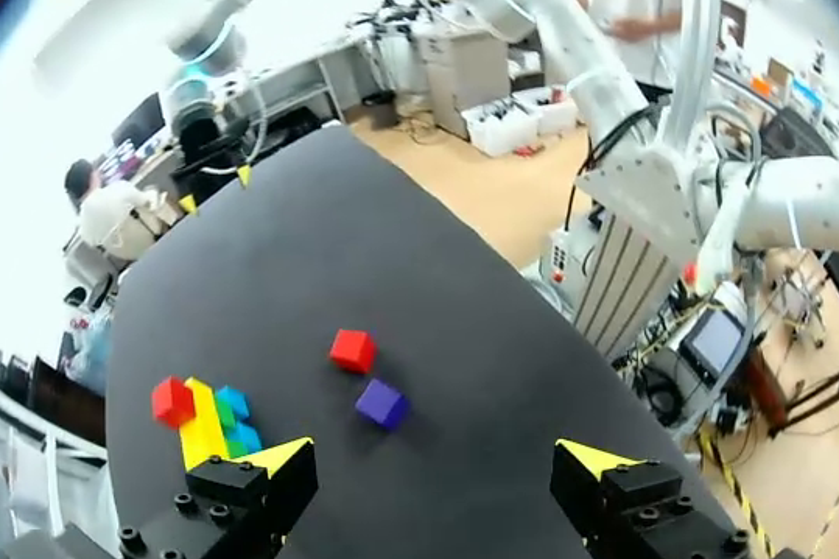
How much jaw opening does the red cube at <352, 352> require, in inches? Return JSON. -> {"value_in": 1.7}
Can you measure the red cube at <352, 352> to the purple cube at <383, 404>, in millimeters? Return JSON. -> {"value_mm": 61}
